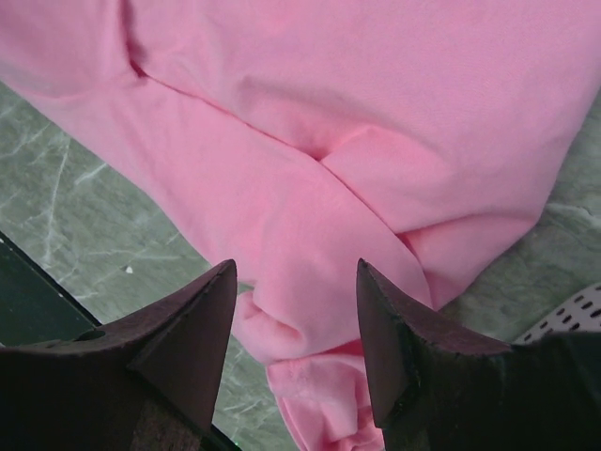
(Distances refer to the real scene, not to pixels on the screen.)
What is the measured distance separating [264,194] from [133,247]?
148 millimetres

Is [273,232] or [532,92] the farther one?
[273,232]

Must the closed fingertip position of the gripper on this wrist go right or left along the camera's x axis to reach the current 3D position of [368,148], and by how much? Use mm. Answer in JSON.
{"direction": "right", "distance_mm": 34}

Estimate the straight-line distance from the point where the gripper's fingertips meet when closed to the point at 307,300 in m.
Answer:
0.042

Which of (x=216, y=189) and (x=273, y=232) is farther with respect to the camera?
(x=216, y=189)

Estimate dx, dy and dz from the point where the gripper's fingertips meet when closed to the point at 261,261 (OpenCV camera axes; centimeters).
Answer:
(-2.0, 0.2, 5.1)

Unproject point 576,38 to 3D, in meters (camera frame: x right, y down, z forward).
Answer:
(0.106, -0.074, 0.145)

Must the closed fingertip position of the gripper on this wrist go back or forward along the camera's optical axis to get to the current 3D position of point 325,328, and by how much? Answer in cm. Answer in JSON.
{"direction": "forward", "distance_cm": 3.8}

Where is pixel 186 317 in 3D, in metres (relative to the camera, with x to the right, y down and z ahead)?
(-0.030, 0.023, 0.090)

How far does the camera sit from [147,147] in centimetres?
25.5

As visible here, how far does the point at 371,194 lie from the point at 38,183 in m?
0.293

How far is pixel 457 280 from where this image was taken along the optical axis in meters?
0.199

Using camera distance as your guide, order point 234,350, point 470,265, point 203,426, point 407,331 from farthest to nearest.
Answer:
point 234,350
point 470,265
point 203,426
point 407,331

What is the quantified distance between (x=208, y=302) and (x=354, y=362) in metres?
0.122

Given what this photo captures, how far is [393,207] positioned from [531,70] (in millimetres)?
80

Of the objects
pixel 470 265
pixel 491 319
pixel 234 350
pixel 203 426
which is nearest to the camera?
pixel 203 426

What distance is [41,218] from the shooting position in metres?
0.323

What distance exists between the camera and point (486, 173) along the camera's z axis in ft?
0.520

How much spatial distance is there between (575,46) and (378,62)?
3.03 inches

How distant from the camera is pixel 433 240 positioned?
0.622 ft

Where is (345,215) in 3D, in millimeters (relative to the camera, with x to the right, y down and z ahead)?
(19, -4, 186)

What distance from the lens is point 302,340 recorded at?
19.2 cm

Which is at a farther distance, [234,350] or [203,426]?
[234,350]

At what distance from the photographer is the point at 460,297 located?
0.747ft

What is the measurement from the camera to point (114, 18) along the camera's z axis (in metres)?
0.225

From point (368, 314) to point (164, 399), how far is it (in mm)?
63

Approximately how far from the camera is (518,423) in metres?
0.040
